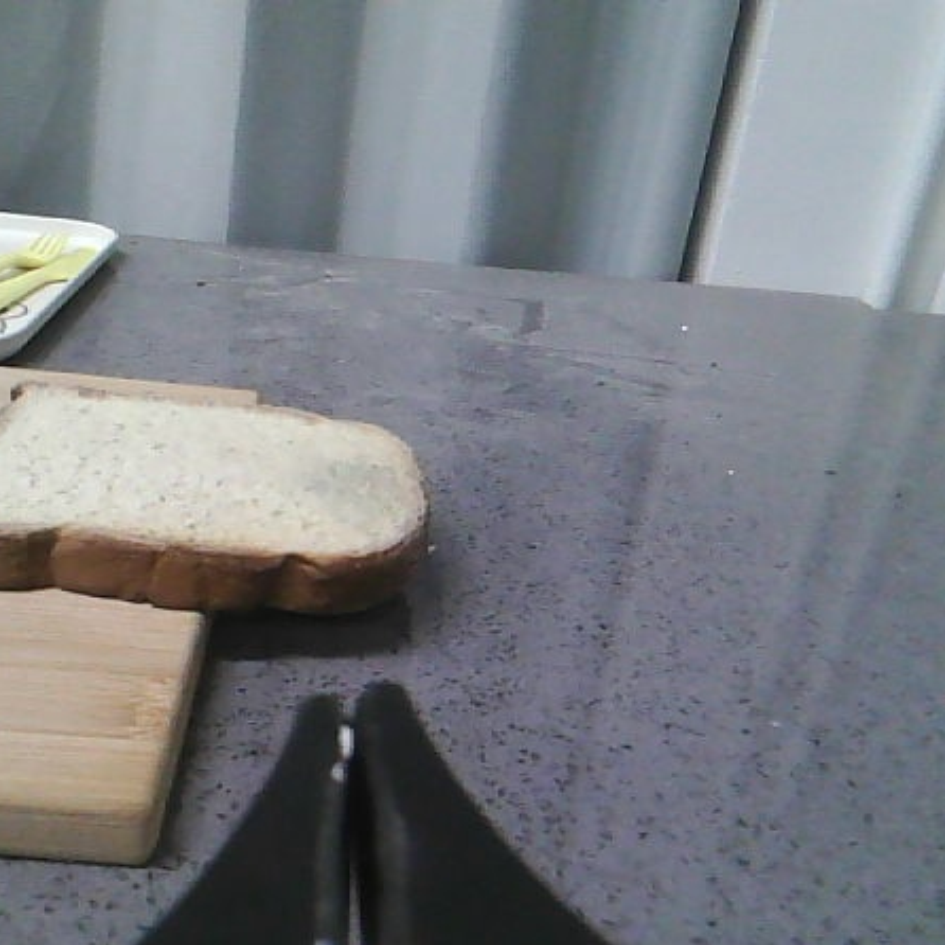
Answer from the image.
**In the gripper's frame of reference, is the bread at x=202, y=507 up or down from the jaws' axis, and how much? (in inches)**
1.4 in down

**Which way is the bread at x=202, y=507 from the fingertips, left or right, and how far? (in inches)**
1.7 in to the left

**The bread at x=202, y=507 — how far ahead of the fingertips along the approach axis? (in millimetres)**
around 169 mm

